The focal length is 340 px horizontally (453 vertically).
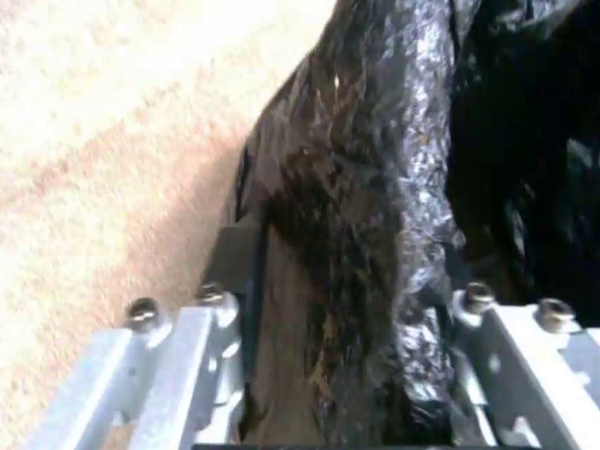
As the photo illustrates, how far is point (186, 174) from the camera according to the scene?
0.265m

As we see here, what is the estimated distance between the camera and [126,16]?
10.52 inches

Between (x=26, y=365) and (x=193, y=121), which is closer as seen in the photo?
(x=26, y=365)

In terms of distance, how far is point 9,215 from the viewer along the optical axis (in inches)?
8.90

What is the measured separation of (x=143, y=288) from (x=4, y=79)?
0.489 ft

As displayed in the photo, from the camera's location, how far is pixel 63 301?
0.229 metres

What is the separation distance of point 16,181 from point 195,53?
0.147m

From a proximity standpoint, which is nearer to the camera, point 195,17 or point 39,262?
point 39,262

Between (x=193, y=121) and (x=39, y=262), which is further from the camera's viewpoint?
(x=193, y=121)

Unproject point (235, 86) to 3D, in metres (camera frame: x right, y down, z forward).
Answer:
(-0.055, -0.089, 0.288)

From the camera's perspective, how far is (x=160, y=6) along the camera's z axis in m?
0.277

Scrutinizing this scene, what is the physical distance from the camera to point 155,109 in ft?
0.869

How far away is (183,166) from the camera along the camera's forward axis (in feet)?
0.871

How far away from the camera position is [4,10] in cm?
24.3

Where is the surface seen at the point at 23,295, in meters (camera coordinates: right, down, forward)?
(-0.186, 0.036, 0.223)

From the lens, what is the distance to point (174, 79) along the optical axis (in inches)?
10.73

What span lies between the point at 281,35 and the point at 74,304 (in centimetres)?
23.4

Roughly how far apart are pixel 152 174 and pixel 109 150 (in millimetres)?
33

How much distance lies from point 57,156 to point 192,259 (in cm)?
11.0

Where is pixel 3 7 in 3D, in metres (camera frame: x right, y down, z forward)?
(-0.218, -0.120, 0.242)

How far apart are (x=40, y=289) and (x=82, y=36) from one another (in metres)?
0.145
